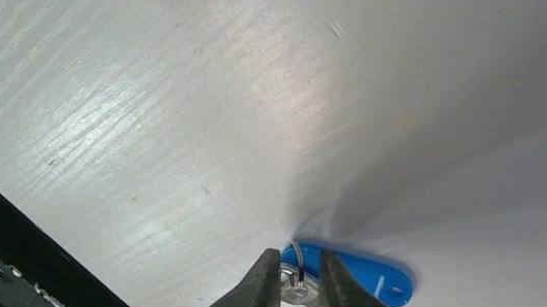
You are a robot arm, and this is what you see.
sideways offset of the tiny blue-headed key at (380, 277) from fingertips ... 3 centimetres right.
